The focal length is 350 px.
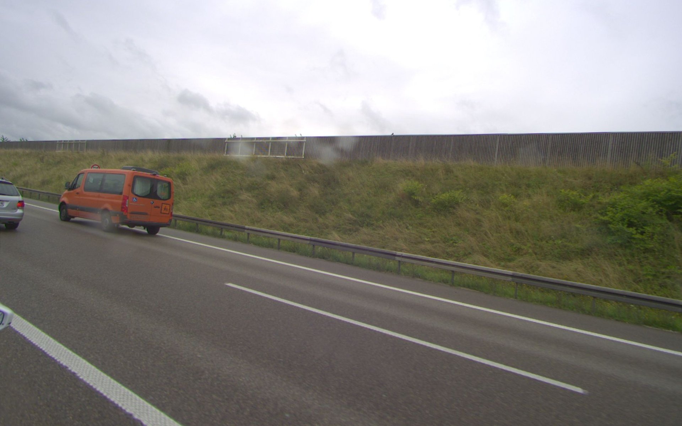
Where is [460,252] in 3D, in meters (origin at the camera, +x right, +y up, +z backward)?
(5.32, -1.31, -15.86)

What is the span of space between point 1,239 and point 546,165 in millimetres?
23911

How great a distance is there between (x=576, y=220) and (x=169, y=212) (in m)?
17.1

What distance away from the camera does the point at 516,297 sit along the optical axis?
11091mm

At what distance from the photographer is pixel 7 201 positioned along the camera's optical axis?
29.4ft

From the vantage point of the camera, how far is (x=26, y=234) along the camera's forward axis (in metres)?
9.86

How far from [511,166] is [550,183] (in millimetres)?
2906

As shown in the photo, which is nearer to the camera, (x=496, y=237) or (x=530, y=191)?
(x=496, y=237)

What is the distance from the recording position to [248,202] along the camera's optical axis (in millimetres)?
25099

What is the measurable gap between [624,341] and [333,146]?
25386mm

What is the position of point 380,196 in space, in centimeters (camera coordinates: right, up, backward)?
(237, 153, -2154)

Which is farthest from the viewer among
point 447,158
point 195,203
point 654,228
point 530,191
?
point 195,203

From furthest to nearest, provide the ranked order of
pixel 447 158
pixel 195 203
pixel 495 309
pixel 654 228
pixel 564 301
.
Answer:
pixel 195 203, pixel 447 158, pixel 654 228, pixel 564 301, pixel 495 309

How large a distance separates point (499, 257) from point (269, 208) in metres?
14.8

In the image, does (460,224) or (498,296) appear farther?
(460,224)

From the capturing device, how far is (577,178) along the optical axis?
1890 cm

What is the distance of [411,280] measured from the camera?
1137 cm

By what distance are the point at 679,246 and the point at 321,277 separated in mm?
13454

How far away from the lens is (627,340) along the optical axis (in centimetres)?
681

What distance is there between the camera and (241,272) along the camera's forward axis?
8498 millimetres

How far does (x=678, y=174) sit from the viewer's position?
17.2 m

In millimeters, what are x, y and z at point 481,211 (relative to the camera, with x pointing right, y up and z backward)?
(7072, 542, -17828)

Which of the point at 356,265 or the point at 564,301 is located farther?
the point at 356,265
